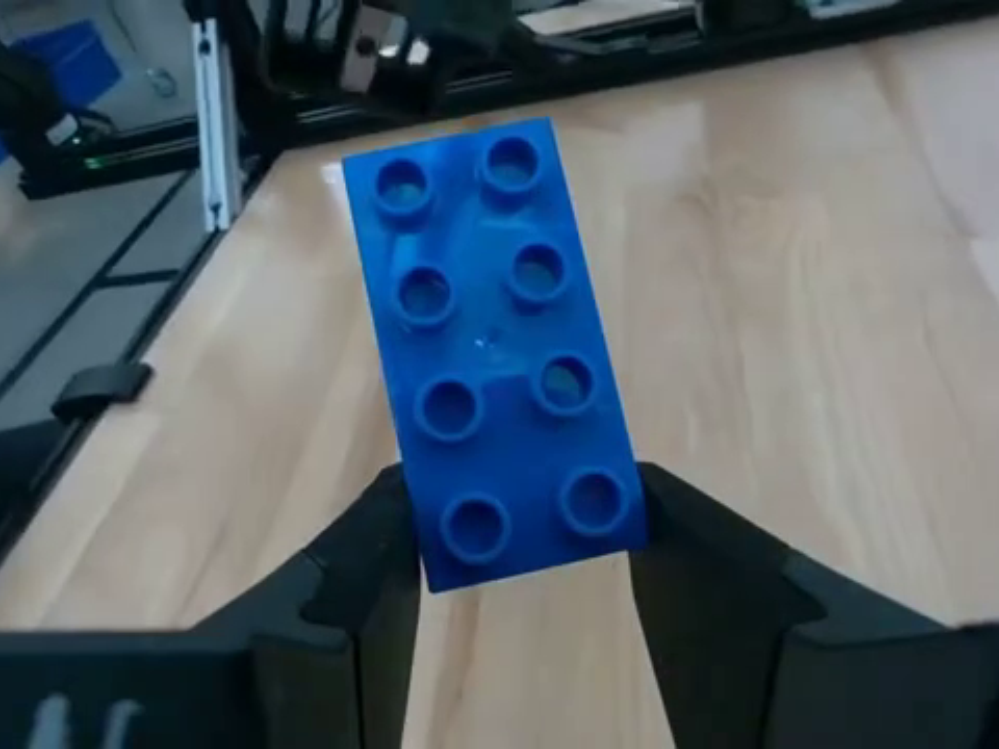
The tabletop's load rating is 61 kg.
**Question:** How broad is the blue block @ column 496, row 344?
**Answer:** 32 millimetres

**Question:** Find the depth of the blue block @ column 496, row 344.
**Answer:** 97 millimetres

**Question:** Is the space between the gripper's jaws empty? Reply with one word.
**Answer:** No

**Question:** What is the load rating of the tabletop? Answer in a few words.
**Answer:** 61 kg

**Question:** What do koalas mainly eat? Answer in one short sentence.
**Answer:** Koalas mainly eat eucalyptus leaves.

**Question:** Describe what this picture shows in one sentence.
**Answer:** A black gripper holds a blue toy brick with eight round hollow studs above a light wooden tabletop.

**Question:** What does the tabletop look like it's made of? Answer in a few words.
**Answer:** Light-coloured wood

